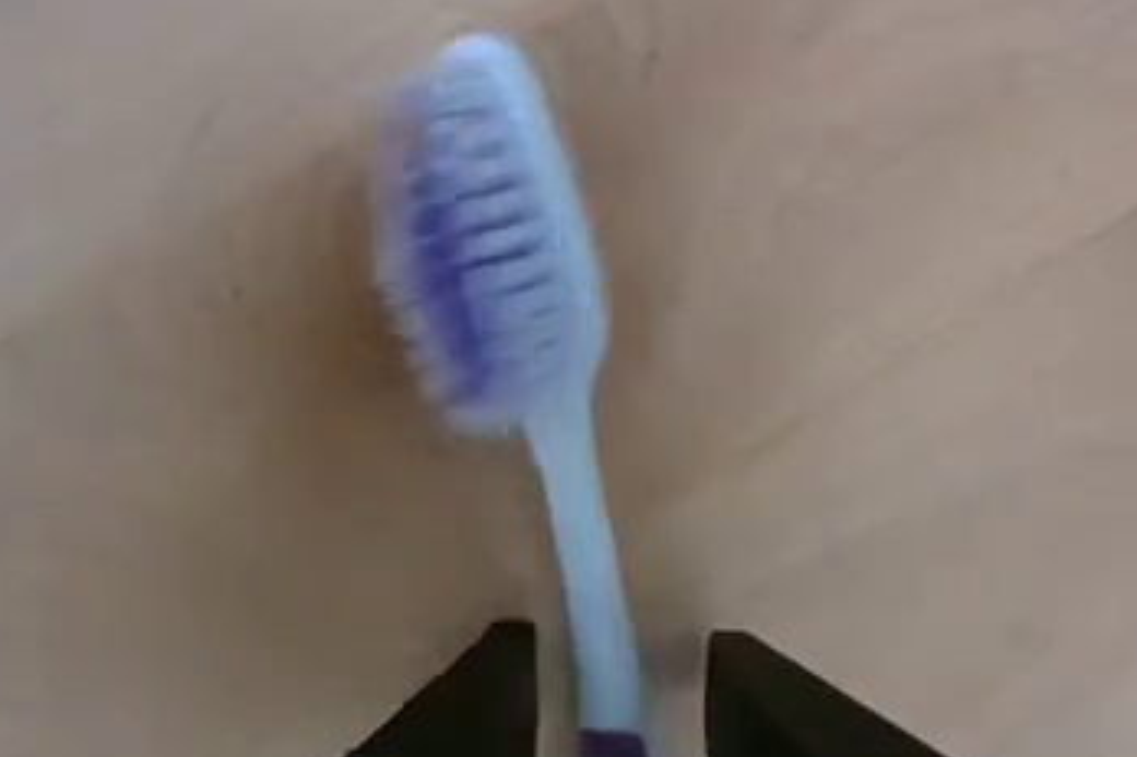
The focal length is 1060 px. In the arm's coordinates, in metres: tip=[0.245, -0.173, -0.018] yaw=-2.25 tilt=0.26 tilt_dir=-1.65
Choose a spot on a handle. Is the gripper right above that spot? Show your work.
Handle: pixel (594, 594)
Spot straight below the gripper: (616, 674)
Gap right in the image: about -0.005 m
Gap up in the image: about 0.011 m
Image right, in the arm's axes = (cos(yaw), sin(yaw)) = (cos(-2.25), sin(-2.25)) = (-0.628, -0.778)
Image up, in the arm's axes = (-sin(yaw), cos(yaw)) = (0.778, -0.628)
Move = gap right * image right + gap up * image up = -0.005 * (-0.628, -0.778) + 0.011 * (0.778, -0.628) = (0.012, -0.003) m
Target = tip + move = (0.245, -0.173) + (0.012, -0.003) = (0.257, -0.176) m
Distance to move = sqrt(0.012^2 + (-0.003)^2) = 0.012 m
Lined up (within 0.02 m)? 0.012 < 0.02, so yes
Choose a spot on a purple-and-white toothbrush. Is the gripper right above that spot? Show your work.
Purple-and-white toothbrush: pixel (509, 250)
Spot straight below the gripper: (616, 674)
Gap right in the image: about -0.014 m
Gap up in the image: about 0.043 m
Image right, in the arm's axes = (cos(yaw), sin(yaw)) = (cos(-2.25), sin(-2.25)) = (-0.628, -0.778)
Image up, in the arm's axes = (-sin(yaw), cos(yaw)) = (0.778, -0.628)
Move = gap right * image right + gap up * image up = -0.014 * (-0.628, -0.778) + 0.043 * (0.778, -0.628) = (0.042, -0.016) m
Target = tip + move = (0.245, -0.173) + (0.042, -0.016) = (0.287, -0.189) m
Distance to move = sqrt(0.042^2 + (-0.016)^2) = 0.045 m
Lined up (within 0.02 m)? 0.045 >= 0.02, so no
